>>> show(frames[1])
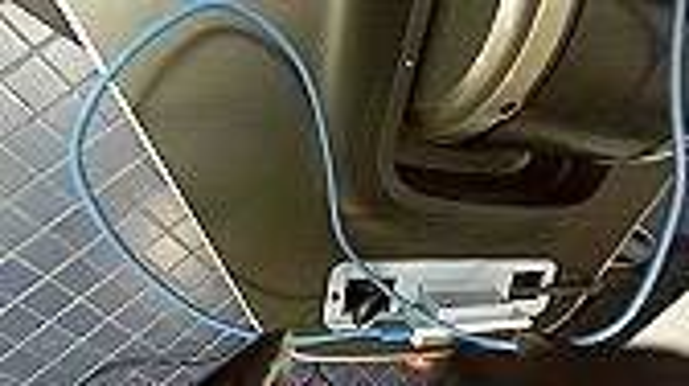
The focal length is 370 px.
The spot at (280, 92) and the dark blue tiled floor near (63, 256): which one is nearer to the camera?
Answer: The spot at (280, 92).
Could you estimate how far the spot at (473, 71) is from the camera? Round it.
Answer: Around 6 in.
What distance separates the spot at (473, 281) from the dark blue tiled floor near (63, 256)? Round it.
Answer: Around 20 in.
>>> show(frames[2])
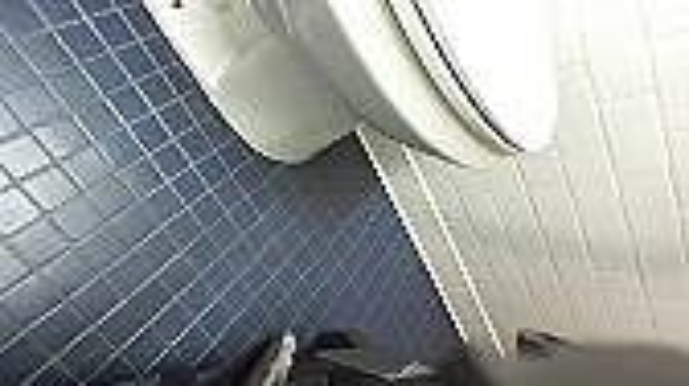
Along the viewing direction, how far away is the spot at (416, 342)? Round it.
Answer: Around 40 in.
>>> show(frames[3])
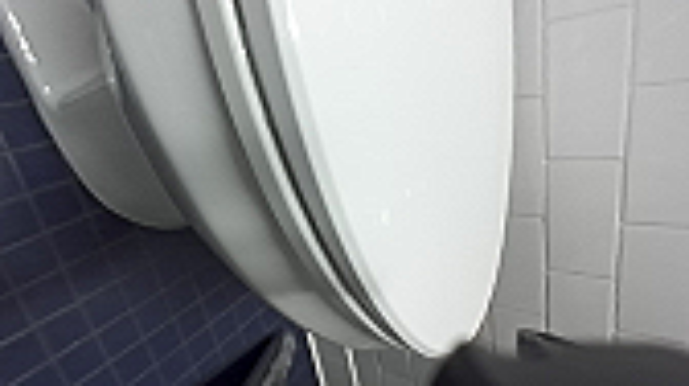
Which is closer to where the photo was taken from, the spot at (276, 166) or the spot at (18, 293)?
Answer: The spot at (276, 166).
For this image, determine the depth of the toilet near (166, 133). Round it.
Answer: Around 7 in.
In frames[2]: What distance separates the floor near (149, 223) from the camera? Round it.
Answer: Around 23 in.
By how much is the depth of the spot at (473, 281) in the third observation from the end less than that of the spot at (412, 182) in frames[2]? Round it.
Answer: 26 in.
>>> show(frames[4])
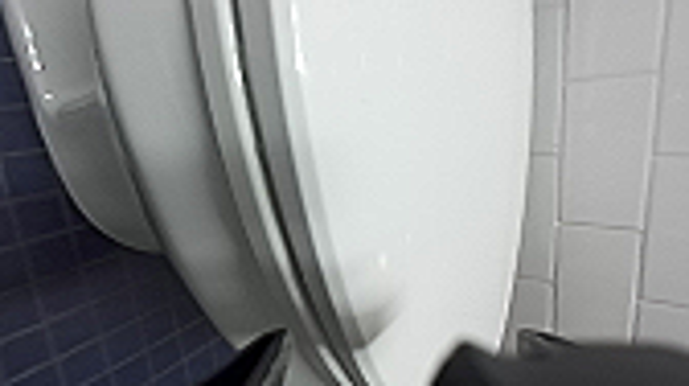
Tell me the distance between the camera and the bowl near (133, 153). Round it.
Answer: Around 6 in.
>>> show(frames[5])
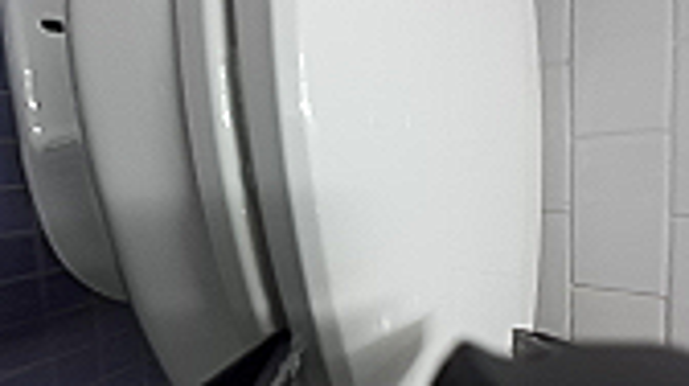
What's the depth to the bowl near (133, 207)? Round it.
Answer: Around 5 in.
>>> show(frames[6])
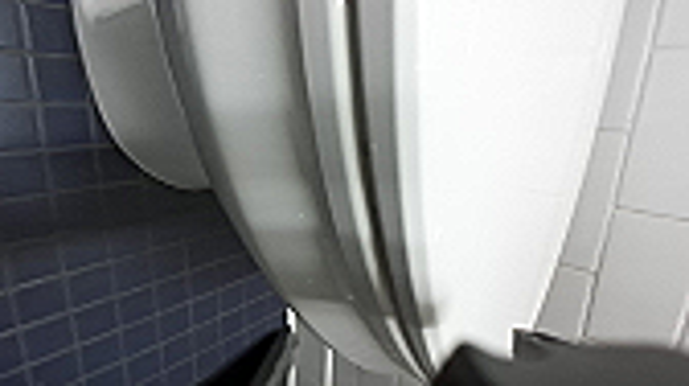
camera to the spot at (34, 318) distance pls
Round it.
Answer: Around 18 in.
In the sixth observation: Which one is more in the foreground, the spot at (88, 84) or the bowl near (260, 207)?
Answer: The bowl near (260, 207).
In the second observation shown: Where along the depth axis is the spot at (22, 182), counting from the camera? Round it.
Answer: Around 19 in.
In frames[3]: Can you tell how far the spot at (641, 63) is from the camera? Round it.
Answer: Around 16 in.
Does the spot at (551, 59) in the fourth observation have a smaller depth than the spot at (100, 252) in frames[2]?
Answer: Yes.
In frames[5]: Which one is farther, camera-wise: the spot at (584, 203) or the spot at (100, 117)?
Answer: The spot at (584, 203).
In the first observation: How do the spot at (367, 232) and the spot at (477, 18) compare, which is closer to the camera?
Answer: The spot at (477, 18).
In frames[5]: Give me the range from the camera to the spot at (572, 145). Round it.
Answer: Around 16 in.
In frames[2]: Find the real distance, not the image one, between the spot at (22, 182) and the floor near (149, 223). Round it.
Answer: Around 6 in.
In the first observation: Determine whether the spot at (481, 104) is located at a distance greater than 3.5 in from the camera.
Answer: Yes.
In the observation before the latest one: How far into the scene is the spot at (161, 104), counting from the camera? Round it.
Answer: Around 5 in.
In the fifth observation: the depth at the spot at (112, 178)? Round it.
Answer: Around 5 in.
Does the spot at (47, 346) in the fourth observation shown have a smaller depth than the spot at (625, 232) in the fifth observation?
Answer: No.
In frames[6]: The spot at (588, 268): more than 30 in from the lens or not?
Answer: No.
